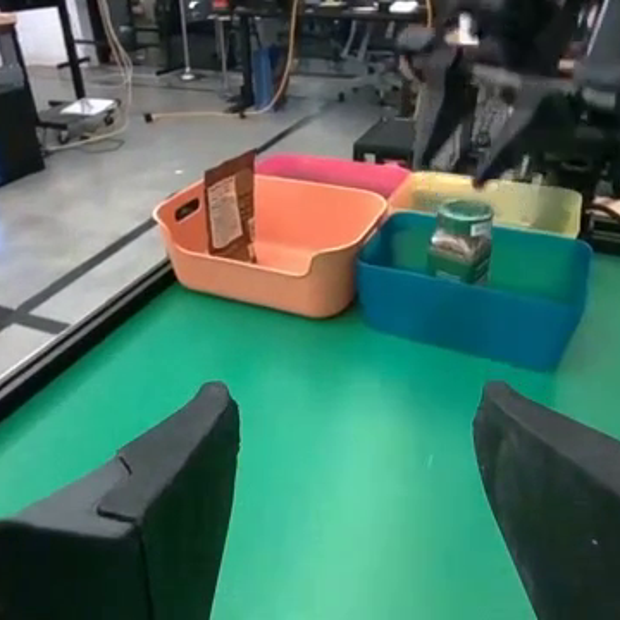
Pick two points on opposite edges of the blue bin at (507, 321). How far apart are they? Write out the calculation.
Actual size ≈ 18.0 cm
Edge pixels: (359, 267), (582, 310)
Apparent size = √((582 − 359)² + (310 − 267)²) = 227 px
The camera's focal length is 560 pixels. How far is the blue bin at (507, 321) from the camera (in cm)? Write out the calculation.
Distance from the camera = focal length × actual size / apparent size = 560 × 18.0 / 227 = 44.4 cm
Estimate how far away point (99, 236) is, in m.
2.820
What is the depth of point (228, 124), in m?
4.541
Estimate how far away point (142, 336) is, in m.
0.511
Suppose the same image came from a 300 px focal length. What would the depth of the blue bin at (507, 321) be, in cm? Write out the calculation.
Distance from the camera = focal length × actual size / apparent size = 300 × 18.0 / 227 = 23.8 cm
